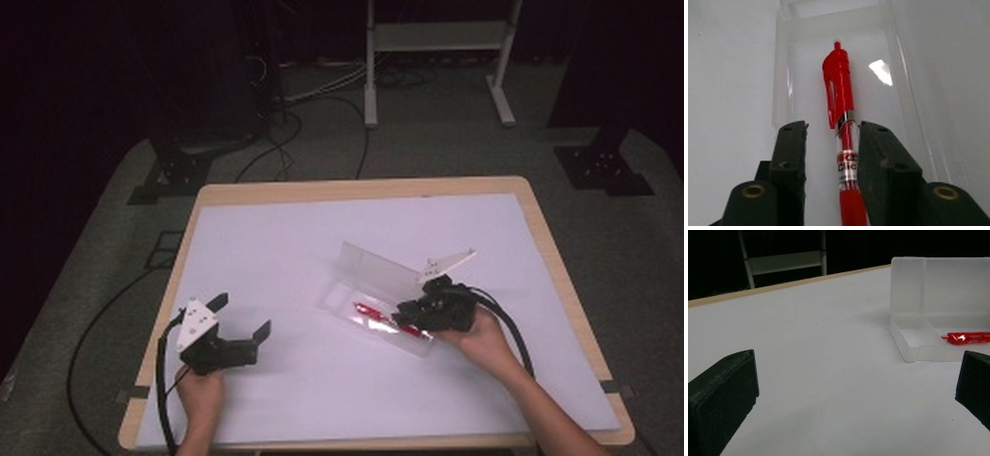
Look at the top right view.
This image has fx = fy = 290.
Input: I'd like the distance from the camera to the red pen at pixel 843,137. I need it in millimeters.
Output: 146 millimeters
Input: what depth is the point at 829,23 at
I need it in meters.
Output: 0.206 meters
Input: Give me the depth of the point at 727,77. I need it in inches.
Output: 7.6 inches
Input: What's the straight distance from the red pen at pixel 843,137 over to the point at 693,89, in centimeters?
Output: 11.5 centimeters
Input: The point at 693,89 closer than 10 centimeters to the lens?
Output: no
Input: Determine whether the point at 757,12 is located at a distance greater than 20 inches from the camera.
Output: no
